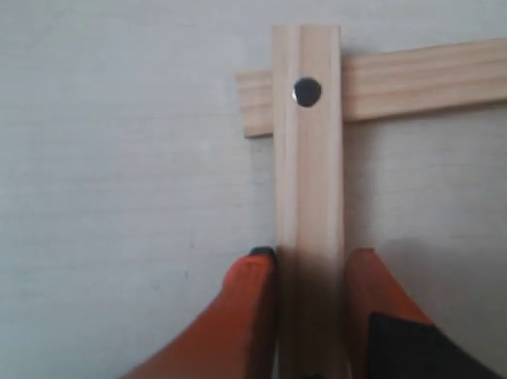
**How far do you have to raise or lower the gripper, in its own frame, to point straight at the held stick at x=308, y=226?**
Roughly 1.9 centimeters up.

